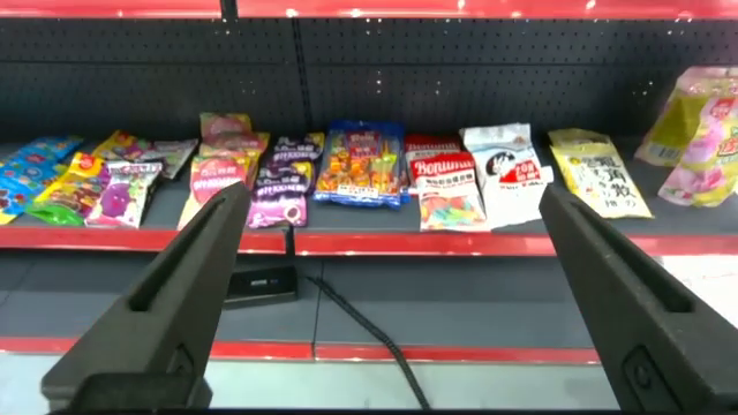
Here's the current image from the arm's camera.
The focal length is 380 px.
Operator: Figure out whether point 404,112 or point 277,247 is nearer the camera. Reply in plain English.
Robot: It looks like point 277,247 is nearer.
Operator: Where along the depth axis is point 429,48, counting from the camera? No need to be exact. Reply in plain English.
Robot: 725 millimetres.
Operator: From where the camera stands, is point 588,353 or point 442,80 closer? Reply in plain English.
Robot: Point 442,80 is closer.
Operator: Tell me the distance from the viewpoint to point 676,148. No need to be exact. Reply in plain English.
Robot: That's 760 millimetres.
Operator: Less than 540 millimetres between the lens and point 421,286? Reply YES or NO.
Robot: NO
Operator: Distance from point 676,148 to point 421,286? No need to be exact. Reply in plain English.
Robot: Somewhere around 649 millimetres.
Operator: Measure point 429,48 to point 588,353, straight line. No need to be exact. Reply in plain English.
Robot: They're about 829 millimetres apart.
